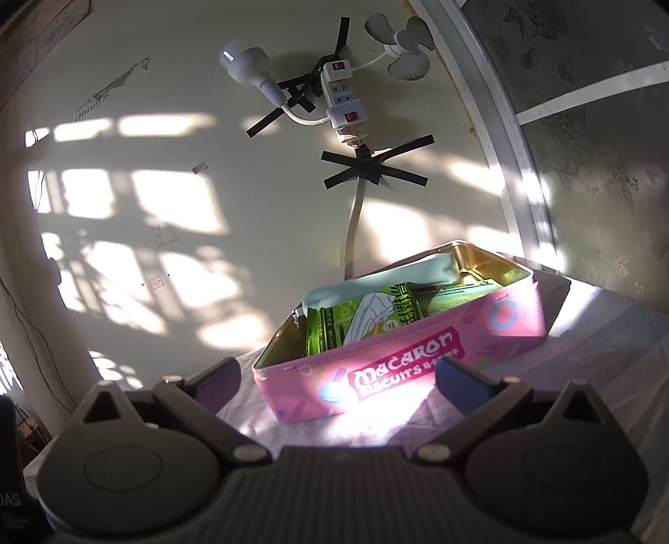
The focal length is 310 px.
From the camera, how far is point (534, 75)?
1.165 ft

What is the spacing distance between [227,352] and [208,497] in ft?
2.13

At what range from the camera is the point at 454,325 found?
26.2cm

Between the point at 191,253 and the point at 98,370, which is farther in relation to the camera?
the point at 98,370

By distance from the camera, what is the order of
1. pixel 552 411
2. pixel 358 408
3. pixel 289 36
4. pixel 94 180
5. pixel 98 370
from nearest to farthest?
1. pixel 552 411
2. pixel 358 408
3. pixel 289 36
4. pixel 94 180
5. pixel 98 370

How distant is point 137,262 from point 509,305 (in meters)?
0.69

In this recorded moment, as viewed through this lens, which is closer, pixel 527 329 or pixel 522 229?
pixel 527 329

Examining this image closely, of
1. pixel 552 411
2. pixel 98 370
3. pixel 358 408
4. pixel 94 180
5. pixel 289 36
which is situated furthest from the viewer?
pixel 98 370

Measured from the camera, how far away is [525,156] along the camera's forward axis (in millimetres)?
488

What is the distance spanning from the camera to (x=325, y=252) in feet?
1.97

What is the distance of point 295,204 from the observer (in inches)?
22.64

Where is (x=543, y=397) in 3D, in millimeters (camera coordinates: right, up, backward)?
(59, -32, -73)

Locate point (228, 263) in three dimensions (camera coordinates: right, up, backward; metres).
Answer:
(-0.231, 0.050, -0.595)

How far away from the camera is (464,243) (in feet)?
1.64

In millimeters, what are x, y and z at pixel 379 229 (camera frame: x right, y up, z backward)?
(70, 115, -593)

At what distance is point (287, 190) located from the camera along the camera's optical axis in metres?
0.57

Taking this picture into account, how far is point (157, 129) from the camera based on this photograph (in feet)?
1.69

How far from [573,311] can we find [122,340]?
879 millimetres

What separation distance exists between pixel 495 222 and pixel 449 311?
17.42 inches

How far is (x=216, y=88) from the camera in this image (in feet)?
1.66

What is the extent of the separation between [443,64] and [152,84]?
0.64m

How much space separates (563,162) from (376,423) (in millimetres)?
504

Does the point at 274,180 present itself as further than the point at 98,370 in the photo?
No
